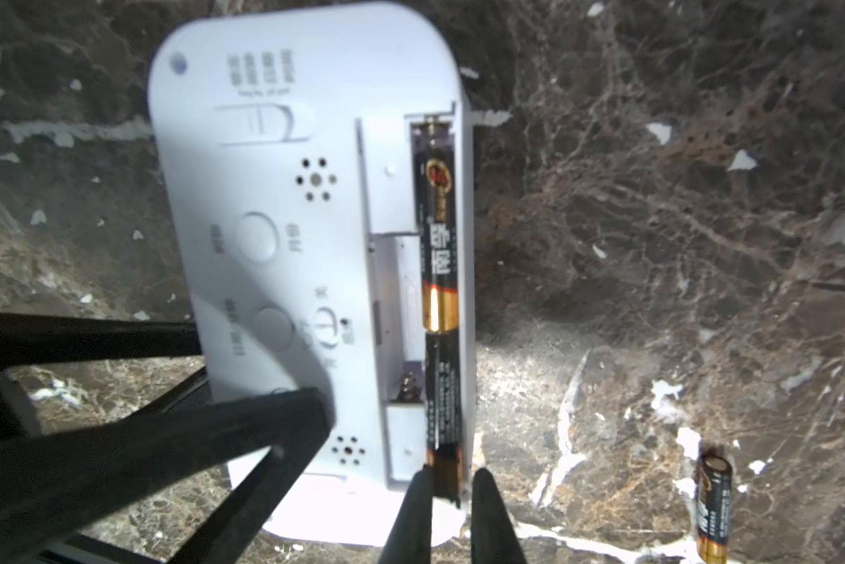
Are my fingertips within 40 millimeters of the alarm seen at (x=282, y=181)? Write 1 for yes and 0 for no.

0

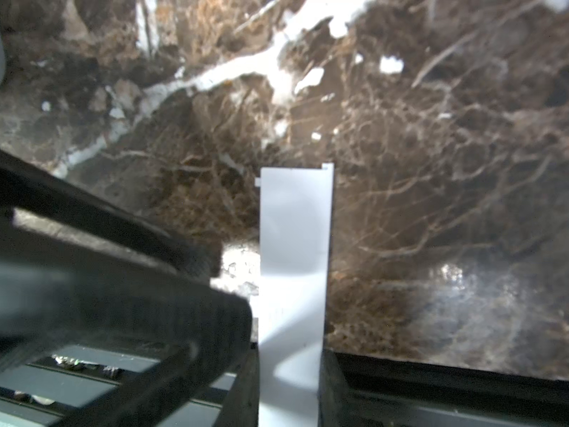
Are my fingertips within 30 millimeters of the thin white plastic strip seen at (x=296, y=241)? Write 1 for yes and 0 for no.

0

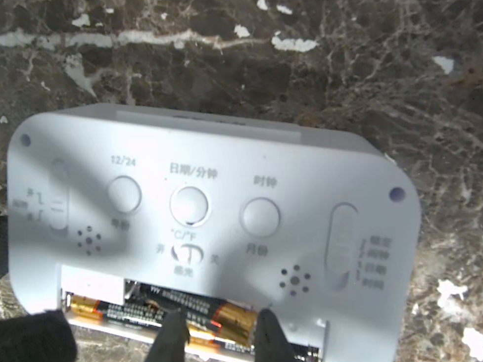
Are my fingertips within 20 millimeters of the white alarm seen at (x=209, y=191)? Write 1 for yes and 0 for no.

0

